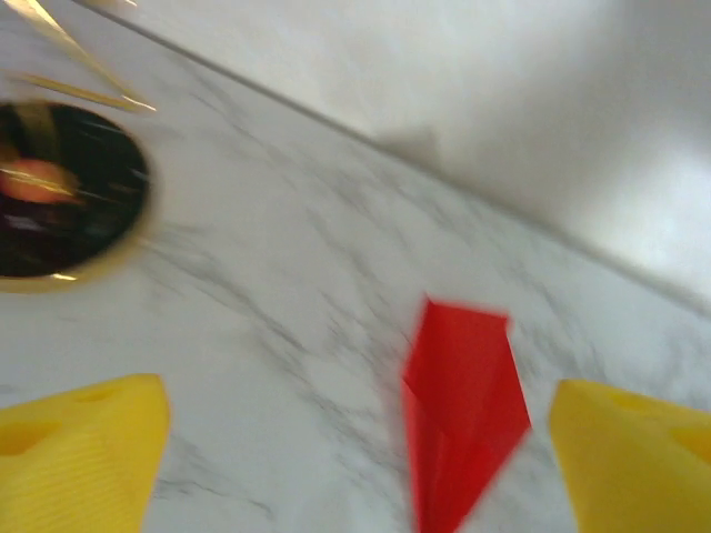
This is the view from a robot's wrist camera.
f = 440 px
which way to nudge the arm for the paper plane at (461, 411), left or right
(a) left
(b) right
b
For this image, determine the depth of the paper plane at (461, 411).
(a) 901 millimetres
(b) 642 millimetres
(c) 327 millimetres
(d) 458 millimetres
c
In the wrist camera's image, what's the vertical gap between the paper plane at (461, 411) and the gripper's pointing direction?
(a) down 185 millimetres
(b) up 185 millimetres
a
